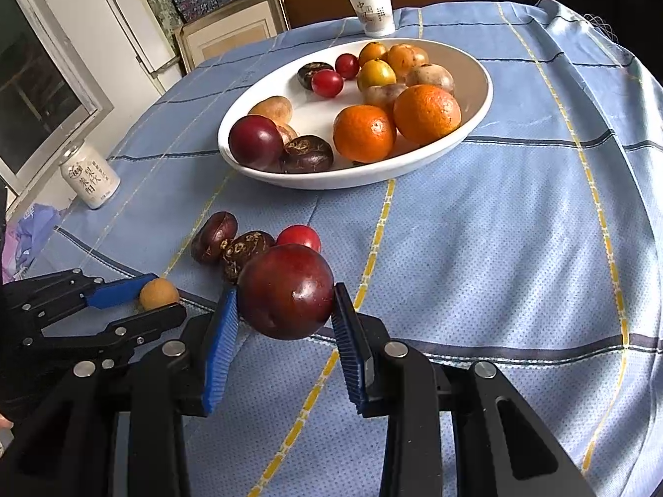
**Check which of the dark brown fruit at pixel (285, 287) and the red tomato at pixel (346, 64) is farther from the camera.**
The red tomato.

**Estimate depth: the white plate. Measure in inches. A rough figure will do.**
12 in.

